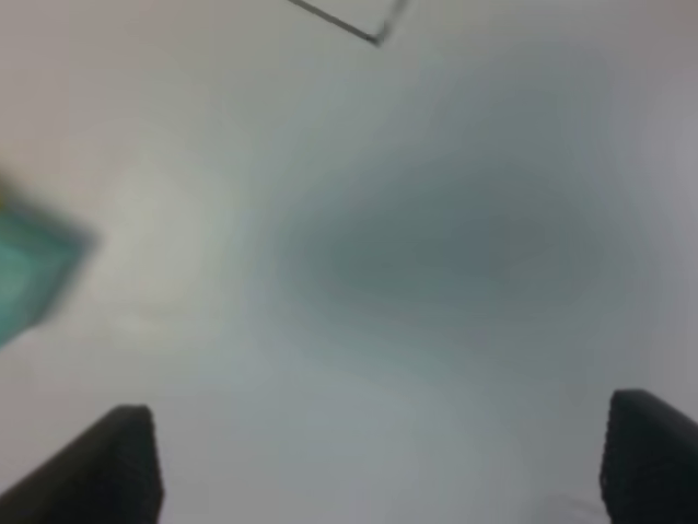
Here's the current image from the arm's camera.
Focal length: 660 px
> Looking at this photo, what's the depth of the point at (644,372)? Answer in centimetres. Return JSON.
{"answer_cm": 29}
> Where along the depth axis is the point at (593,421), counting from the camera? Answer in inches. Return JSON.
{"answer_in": 11}
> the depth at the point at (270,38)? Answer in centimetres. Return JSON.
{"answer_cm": 26}
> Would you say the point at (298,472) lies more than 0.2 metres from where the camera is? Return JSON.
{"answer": true}
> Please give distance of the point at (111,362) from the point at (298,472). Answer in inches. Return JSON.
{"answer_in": 4}
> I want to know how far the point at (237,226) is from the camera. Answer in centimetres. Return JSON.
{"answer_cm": 27}
